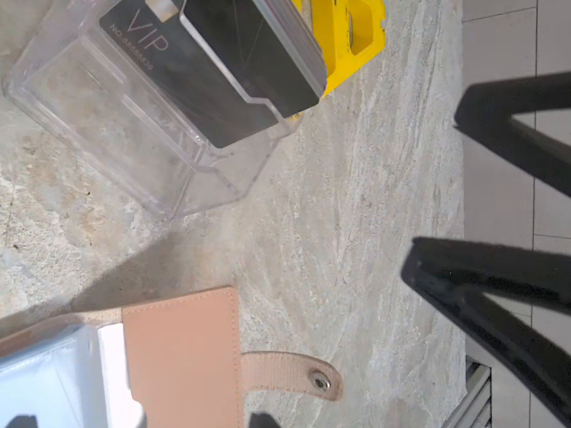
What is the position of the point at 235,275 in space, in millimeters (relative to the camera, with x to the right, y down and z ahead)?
(-33, 36, 274)

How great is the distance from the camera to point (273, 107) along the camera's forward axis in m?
0.199

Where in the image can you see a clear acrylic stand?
(127,125)

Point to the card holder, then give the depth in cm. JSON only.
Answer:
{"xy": [182, 399], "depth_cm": 21.8}

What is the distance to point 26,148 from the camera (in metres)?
0.155

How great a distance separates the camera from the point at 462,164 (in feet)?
1.890

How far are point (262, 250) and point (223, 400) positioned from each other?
3.64 inches

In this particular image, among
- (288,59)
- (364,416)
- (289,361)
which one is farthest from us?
(364,416)

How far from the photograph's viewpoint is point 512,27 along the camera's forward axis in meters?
0.602

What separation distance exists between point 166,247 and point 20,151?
9.3cm

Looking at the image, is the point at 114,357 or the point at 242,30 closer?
the point at 242,30

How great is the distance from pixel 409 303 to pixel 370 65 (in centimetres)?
22.7

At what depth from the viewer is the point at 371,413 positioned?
1.471 ft

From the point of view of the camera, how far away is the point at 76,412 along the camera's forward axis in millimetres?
183

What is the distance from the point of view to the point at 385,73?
40.8 cm

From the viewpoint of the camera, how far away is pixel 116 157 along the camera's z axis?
19.2 cm

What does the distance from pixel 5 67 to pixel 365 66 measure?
0.295m

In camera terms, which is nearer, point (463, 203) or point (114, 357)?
point (114, 357)

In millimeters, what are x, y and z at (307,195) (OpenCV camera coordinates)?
(11, -12, 329)
